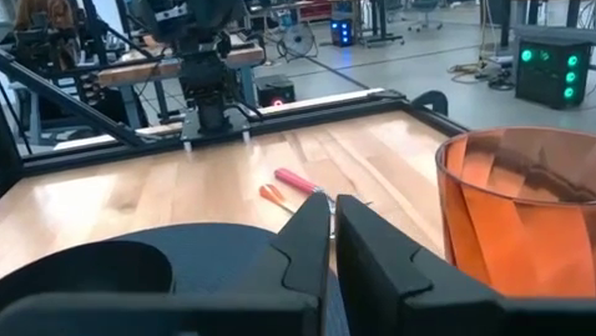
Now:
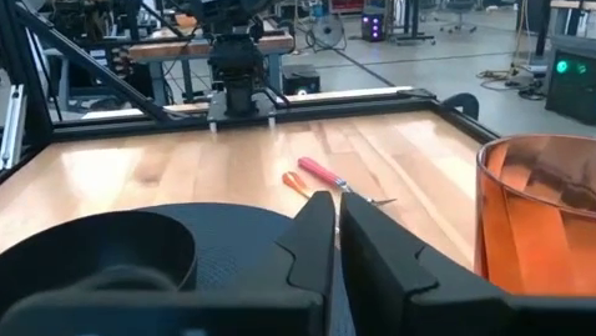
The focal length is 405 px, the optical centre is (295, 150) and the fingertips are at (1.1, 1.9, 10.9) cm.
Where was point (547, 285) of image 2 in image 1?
[511, 276]
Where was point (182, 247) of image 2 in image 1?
[161, 274]
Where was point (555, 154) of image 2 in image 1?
[512, 144]
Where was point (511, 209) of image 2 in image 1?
[471, 204]
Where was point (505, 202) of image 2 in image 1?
[464, 199]
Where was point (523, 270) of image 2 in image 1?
[487, 263]
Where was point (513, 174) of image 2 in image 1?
[473, 168]
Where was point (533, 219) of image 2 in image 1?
[492, 212]
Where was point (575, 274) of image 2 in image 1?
[535, 262]
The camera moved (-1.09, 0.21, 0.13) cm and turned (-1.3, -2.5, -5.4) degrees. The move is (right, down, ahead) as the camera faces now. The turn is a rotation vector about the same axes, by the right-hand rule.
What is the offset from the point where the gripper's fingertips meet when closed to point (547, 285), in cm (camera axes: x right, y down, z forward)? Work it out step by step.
Match in image 1: (511, 276)
Lens distortion: small
Corrected for the turn = (511, 276) rotated by (1.3, 2.5, 5.4) degrees = (520, 290)
Parallax in x = 520 − 547 = -27 px
Pixels from centre = 520 − 295 = 225 px
Depth = (focal length × move right − pixels from centre × move ahead) / parallax = (405 × (-1.09) − 225 × 0.13) / (-27) = (-441.45 − 29.25) / (-27) = -470.7 / (-27) = 17.4 cm
Right of the camera ≈ 11.0 cm
Down from the camera ≈ 5.9 cm
Offset = (right, down, depth) − fingertips = (11.0, 5.9, 17.4) − (1.1, 1.9, 10.9) = (9.9, 4.0, 6.5) cm
Would closing now pinch that exact spot? no
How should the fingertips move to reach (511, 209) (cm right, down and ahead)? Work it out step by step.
Match in image 1: (471, 204)
Lens distortion: small
Corrected for the turn = (471, 204) rotated by (1.3, 2.5, 5.4) degrees = (486, 213)
Parallax in x = 486 − 511 = -25 px
Pixels from centre = 486 − 295 = 191 px
Depth = (focal length × move right − pixels from centre × move ahead) / parallax = (405 × (-1.09) − 191 × 0.13) / (-25) = (-441.45 − 24.83) / (-25) = -466.28 / (-25) = 18.7 cm
Right of the camera = (x − centre x) × depth / focal length = (511 − 295) × 18.7 / 405 = 10.0 cm
Down from the camera = (y − centre y) × depth / focal length = (209 − 150) × 18.7 / 405 = 2.7 cm
Offset = (right, down, depth) − fingertips = (10.0, 2.7, 18.7) − (1.1, 1.9, 10.9) = (8.9, 0.8, 7.8) cm
Would closing now pinch that exact spot? no
